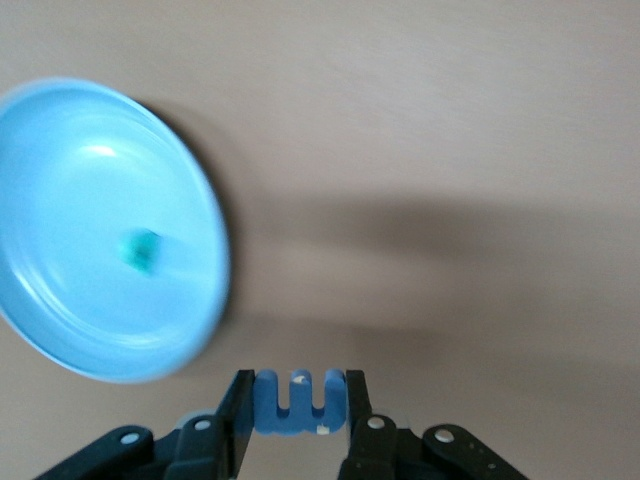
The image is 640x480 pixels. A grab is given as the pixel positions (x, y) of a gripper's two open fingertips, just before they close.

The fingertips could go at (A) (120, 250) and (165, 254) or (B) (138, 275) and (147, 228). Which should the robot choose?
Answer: A

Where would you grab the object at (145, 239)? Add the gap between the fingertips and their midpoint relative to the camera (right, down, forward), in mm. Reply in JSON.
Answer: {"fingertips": [[110, 256], [179, 248]], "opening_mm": 56, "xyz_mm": [-120, 6, 258]}

